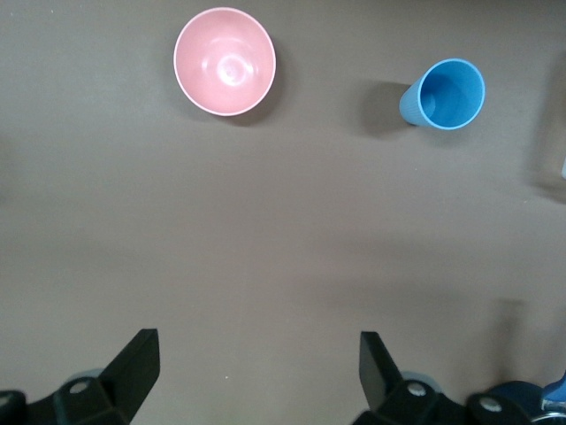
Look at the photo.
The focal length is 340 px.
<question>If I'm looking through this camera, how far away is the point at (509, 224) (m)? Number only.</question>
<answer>0.546</answer>
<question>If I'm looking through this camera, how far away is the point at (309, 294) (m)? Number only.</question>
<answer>0.566</answer>
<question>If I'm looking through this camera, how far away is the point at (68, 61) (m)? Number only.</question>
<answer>0.503</answer>
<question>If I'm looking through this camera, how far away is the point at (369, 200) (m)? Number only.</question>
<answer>0.539</answer>
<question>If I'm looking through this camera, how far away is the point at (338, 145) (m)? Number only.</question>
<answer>0.525</answer>
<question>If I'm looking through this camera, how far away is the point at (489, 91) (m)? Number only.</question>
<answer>0.511</answer>
